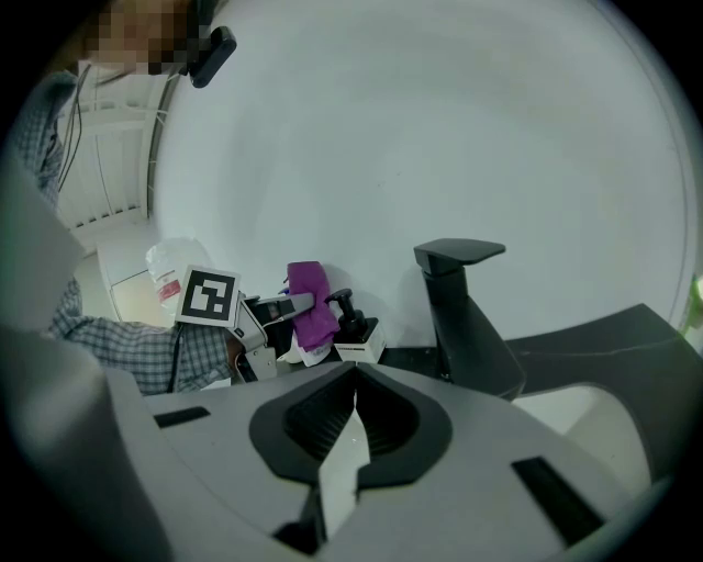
the black pump dispenser at (352, 316) distance from lens = 28.6 centimetres.
the cloth at (309, 277) distance from lens = 27.3 centimetres.
pixel (286, 239) distance from lens = 33.1 centimetres.
pixel (259, 233) distance from lens = 36.2 centimetres.
pixel (254, 347) distance from lens = 16.3 centimetres.
